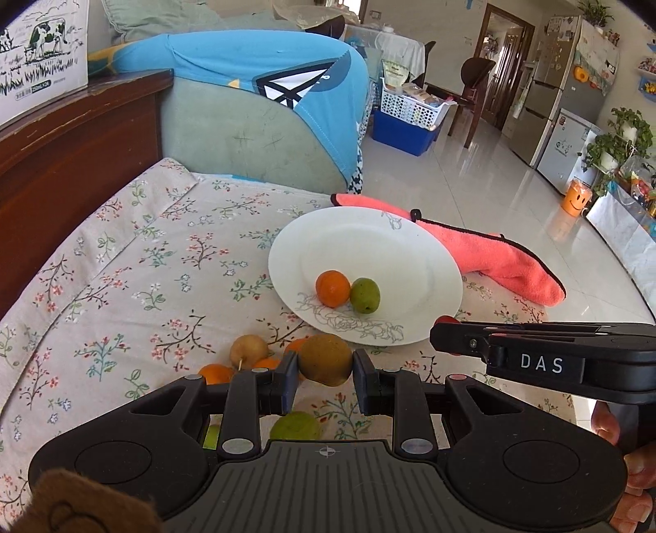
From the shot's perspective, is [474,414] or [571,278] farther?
[571,278]

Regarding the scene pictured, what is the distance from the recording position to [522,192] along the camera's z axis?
5.769 feet

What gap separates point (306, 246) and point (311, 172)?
0.558 ft

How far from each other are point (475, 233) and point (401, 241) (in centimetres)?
10.1

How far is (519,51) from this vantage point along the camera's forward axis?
10.071 feet

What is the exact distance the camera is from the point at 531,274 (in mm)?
341

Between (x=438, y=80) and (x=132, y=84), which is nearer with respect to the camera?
(x=132, y=84)

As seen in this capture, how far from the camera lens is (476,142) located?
2533 mm

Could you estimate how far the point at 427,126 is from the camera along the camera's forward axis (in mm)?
1559

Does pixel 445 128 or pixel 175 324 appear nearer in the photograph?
pixel 175 324

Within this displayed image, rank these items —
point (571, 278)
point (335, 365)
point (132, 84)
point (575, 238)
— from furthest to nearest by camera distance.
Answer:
point (575, 238) → point (571, 278) → point (132, 84) → point (335, 365)

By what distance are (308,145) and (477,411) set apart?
431mm

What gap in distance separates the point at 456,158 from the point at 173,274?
2115mm

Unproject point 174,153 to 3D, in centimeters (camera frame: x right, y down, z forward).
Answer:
(-26.4, -22.0, 44.2)

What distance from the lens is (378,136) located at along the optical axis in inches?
68.77

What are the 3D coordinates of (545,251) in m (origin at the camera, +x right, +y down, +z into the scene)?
(1.075, -0.160, 1.244)

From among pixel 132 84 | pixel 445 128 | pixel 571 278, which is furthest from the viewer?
pixel 445 128

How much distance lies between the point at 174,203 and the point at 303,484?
427 millimetres

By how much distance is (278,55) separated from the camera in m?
0.332

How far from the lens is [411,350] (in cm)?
26.6

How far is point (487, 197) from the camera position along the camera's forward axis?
1.508 metres

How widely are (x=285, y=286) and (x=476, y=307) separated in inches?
8.65

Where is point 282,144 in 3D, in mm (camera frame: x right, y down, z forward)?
(-71, -210, 425)
